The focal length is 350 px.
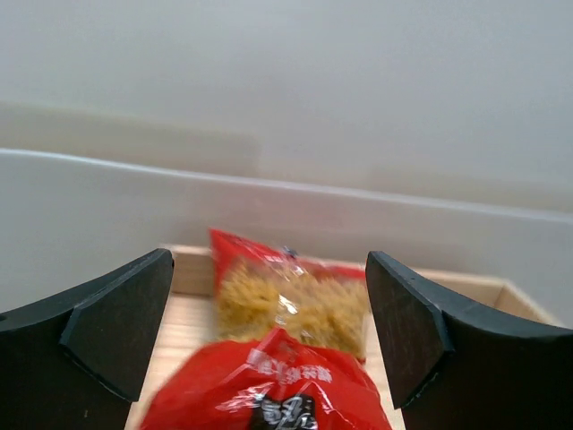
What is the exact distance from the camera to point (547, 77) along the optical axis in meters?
0.425

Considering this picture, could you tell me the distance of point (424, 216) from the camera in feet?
1.402

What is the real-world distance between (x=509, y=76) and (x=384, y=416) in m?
0.413

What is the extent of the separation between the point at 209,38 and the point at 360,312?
1.007ft

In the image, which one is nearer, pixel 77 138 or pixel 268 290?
pixel 268 290

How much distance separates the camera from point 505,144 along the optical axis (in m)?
0.450

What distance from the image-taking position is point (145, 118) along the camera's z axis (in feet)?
1.261

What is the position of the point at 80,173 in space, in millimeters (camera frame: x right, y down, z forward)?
(-206, -46, 360)

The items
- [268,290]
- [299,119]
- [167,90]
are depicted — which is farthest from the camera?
[299,119]

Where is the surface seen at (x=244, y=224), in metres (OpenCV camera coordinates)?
(-0.040, 0.007, 0.404)

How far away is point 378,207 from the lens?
417 millimetres

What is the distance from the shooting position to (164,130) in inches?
15.41

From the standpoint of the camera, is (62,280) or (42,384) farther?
(62,280)

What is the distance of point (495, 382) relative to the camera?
0.196ft

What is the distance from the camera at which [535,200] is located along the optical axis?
1.588 ft

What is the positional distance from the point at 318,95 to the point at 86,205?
0.921ft

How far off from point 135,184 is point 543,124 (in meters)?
0.504

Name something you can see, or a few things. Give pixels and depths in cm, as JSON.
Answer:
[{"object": "bag", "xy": [288, 354], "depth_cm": 22.1}]
